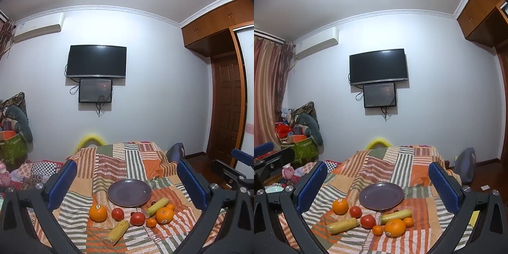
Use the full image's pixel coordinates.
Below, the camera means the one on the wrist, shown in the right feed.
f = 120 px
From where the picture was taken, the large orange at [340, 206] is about 360 mm away.
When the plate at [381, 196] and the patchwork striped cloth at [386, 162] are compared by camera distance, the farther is the patchwork striped cloth.
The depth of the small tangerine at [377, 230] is 257 mm.
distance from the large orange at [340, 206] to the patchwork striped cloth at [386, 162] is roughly 422 mm
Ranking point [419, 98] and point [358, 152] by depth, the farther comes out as point [419, 98].
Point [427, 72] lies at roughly 1365 mm from the camera.
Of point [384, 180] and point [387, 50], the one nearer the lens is point [384, 180].
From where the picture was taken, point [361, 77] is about 1417 mm away.
